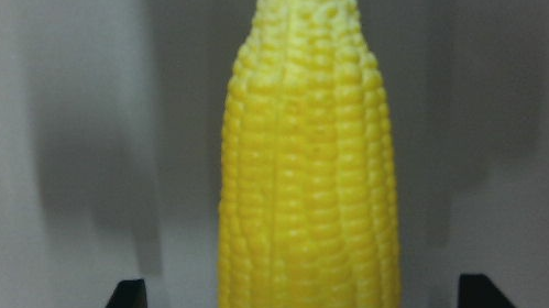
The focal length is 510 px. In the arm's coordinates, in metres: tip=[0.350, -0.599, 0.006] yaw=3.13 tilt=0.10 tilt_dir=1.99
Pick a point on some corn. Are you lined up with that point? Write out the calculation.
Corn: at (311, 282)
Spot straight below the gripper: (295, 269)
Error right in the image ≈ 0.000 m
Error up in the image ≈ 0.025 m (measured parallel to the ground, though from here the point appears below the landing spot)
Image right, in the arm's axes = (cos(yaw), sin(yaw)) = (cos(3.13), sin(3.13)) = (-1.000, 0.012)
Image up, in the arm's axes = (-sin(yaw), cos(yaw)) = (-0.012, -1.000)
Move = error right × image right + error up × image up = 0.000 × (-1.000, 0.012) + 0.025 × (-0.012, -1.000) = (0.000, -0.025) m
Goal = tip + move = (0.350, -0.599) + (0.000, -0.025) = (0.350, -0.624) m
Distance to move = √(0.000² + (-0.025)²) = 0.025 m
Lined up (within 0.02 m)? 0.025 ≥ 0.02, so no
